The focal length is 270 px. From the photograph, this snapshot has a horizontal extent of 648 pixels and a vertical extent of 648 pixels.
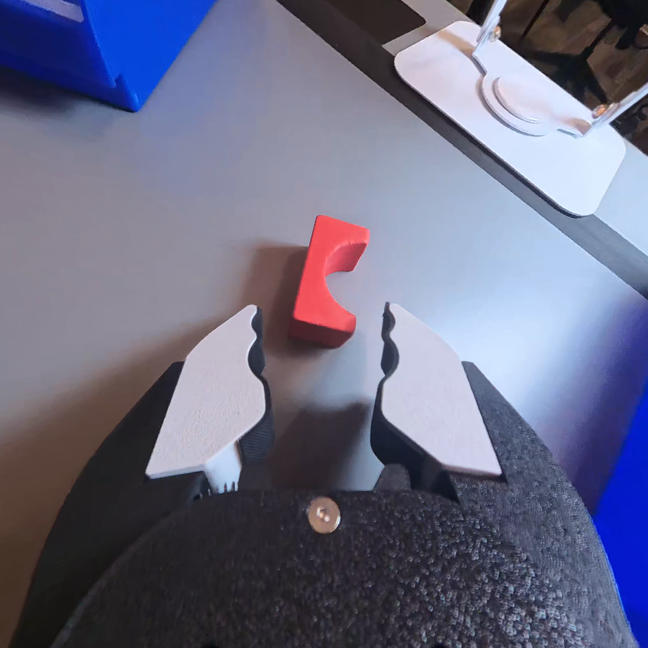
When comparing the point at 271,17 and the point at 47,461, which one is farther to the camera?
the point at 271,17

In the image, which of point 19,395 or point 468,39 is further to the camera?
point 468,39

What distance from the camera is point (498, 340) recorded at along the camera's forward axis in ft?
0.581

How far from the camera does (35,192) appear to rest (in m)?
0.146

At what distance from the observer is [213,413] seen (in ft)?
0.240

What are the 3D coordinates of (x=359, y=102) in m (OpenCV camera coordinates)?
(0.029, -0.184, 0.226)

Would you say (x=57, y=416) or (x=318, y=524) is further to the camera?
(x=57, y=416)

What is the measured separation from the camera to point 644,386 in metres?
0.189

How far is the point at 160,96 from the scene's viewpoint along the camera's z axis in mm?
185

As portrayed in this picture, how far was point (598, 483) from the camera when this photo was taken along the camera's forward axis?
15.8 cm

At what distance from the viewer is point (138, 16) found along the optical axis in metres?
0.149

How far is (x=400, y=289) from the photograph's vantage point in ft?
0.572

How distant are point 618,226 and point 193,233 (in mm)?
350

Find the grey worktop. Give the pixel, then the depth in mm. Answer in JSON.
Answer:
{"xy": [140, 210], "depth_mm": 155}

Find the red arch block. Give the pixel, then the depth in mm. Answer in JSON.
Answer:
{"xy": [324, 284], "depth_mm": 130}

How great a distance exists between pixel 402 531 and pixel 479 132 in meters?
0.306

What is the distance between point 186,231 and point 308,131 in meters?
0.122

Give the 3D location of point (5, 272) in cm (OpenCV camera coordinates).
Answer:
(-15.3, -2.5, 13.1)

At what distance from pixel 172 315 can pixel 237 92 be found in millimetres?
178
